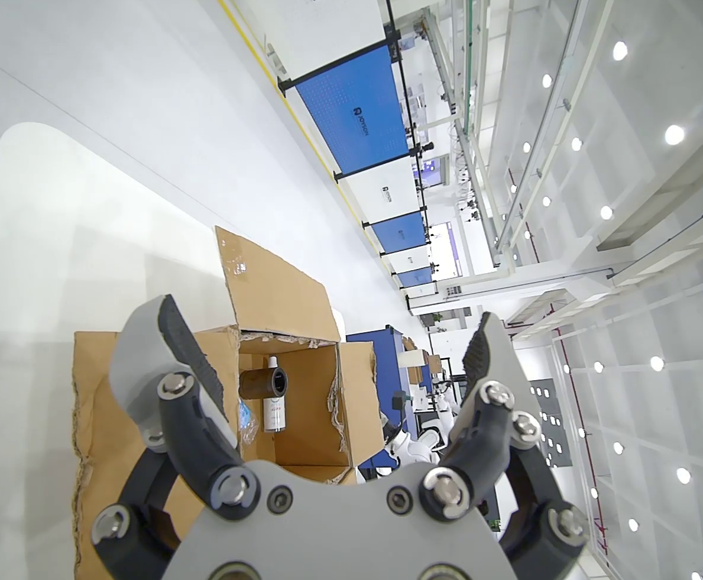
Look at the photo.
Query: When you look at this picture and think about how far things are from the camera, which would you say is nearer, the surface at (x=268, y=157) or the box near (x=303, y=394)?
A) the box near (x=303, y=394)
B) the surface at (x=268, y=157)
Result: A)
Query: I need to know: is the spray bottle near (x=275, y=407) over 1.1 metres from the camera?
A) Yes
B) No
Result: B)
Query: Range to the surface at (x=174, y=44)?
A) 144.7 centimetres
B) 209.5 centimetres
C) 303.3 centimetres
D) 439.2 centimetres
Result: A)
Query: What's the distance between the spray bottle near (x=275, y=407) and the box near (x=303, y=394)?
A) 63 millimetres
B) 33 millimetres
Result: A)
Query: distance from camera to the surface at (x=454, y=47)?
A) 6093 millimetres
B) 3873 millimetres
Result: A)
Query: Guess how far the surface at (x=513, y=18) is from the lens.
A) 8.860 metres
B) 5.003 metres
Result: B)
